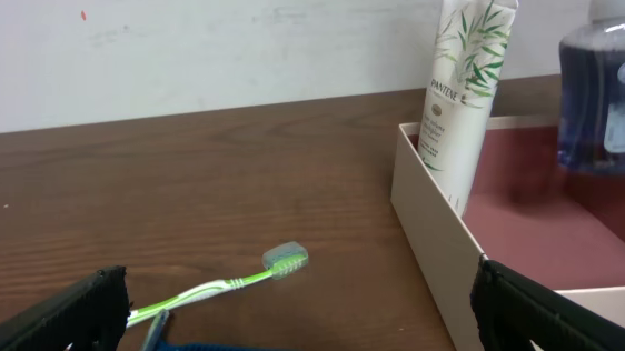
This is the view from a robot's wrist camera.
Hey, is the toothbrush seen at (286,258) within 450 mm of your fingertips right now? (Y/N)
Y

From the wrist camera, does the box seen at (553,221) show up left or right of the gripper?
Right

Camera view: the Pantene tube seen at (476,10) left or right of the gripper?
Right

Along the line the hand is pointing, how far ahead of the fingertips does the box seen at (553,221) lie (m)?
0.214 m

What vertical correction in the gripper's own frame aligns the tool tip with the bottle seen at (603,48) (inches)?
1.2 in up

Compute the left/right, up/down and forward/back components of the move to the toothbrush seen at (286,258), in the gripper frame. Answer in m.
0.006 m left, 0.149 m down, 0.174 m forward

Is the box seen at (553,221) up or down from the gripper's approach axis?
Down

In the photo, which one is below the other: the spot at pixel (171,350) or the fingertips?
The spot at pixel (171,350)

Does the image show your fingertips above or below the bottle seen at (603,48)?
Below

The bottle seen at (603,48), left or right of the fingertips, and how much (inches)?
8.4 in right

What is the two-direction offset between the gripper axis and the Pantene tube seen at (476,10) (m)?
0.125 m right, 0.053 m up

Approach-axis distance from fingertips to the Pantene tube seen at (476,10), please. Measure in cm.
19.2 cm

